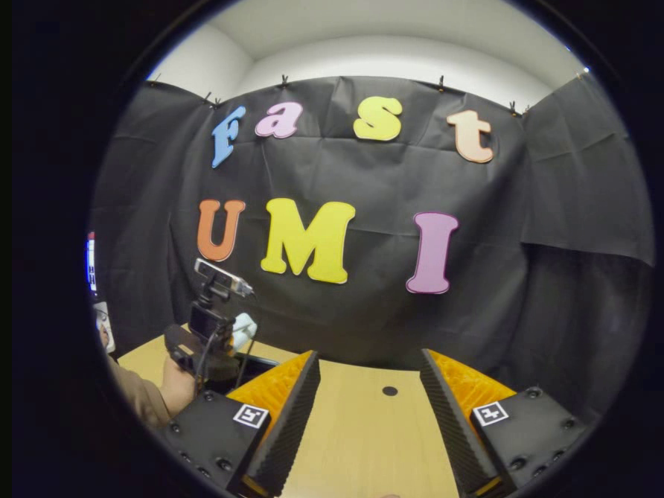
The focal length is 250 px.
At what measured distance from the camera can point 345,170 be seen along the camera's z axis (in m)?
0.889

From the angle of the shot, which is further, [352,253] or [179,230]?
[179,230]

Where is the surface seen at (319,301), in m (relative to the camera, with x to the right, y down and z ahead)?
(-0.048, 0.222, 0.903)

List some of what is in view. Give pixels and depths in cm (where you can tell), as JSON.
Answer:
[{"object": "lid", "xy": [243, 330]}, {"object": "wooden table", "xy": [361, 447], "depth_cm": 43.3}]

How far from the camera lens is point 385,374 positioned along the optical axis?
2.774 ft

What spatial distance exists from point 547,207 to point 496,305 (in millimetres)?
525

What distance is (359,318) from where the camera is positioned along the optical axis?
871 millimetres

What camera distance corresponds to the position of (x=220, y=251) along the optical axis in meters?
1.062

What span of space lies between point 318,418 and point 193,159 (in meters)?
1.529

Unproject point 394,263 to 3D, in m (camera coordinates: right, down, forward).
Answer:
(0.218, 0.053, 0.837)

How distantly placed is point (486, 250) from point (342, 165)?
0.674 meters

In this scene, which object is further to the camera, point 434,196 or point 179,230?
point 179,230

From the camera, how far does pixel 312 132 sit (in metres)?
0.929

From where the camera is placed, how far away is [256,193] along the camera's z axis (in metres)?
1.007

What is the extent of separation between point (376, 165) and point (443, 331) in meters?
0.772

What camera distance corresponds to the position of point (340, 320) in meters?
0.886

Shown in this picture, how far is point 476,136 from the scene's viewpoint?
2.665 feet

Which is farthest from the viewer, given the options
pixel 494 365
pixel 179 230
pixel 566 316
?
pixel 179 230
